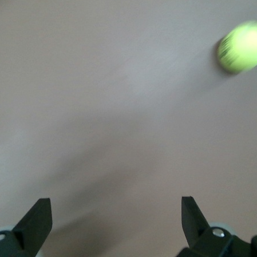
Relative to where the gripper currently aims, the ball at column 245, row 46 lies 18.5cm to the right and 15.1cm up.
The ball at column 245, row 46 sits 33.2cm from the camera.
